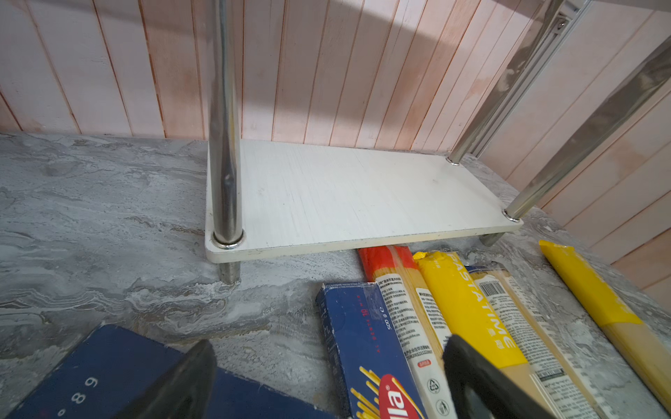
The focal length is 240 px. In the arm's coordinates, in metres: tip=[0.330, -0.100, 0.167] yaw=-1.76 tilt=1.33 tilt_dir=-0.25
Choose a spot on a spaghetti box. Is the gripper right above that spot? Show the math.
Spaghetti box: pixel (369, 364)
Spot straight below the gripper: (295, 408)
Gap right in the picture ≈ 0.067 m
Gap up in the picture ≈ 0.039 m
Picture right, in the arm's axes = (cos(yaw), sin(yaw)) = (cos(-1.76), sin(-1.76)) = (-0.188, -0.982)
Picture up, in the arm's axes = (-sin(yaw), cos(yaw)) = (0.982, -0.188)
Move = gap right · picture right + gap up · picture up = 0.067 · (-0.188, -0.982) + 0.039 · (0.982, -0.188) = (0.026, -0.073) m
Target = tip + move = (0.330, -0.100) + (0.026, -0.073) = (0.356, -0.173) m
Length of the move = √(0.026² + (-0.073)²) = 0.077 m
Lined up (within 0.02 m)? 0.077 ≥ 0.02, so no
